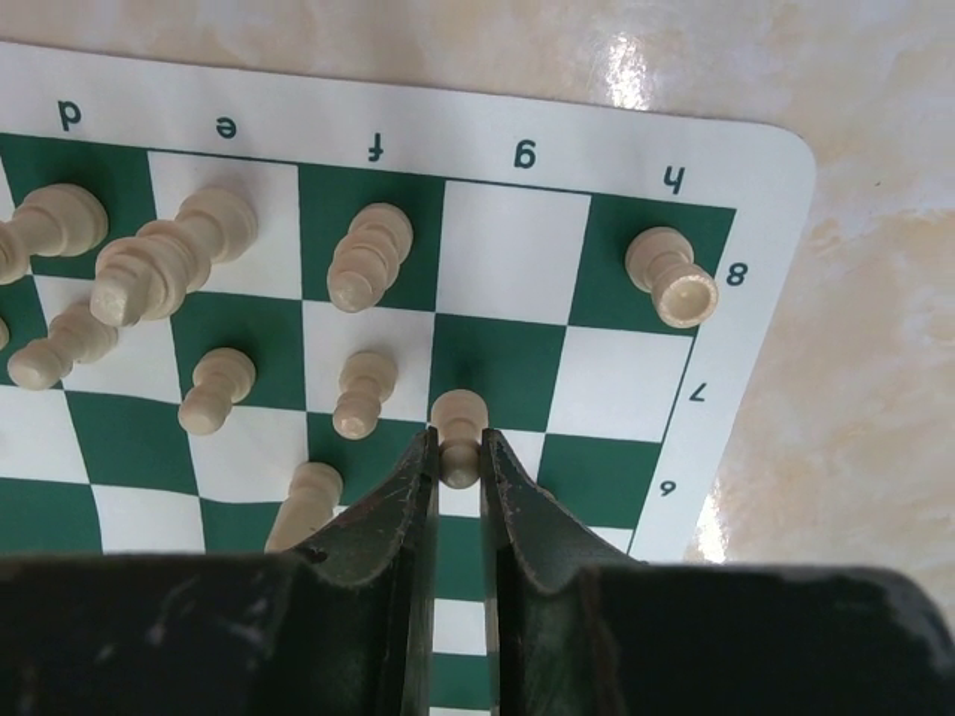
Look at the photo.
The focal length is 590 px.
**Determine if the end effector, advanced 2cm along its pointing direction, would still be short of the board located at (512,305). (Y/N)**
Y

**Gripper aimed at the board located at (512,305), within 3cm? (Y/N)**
Y

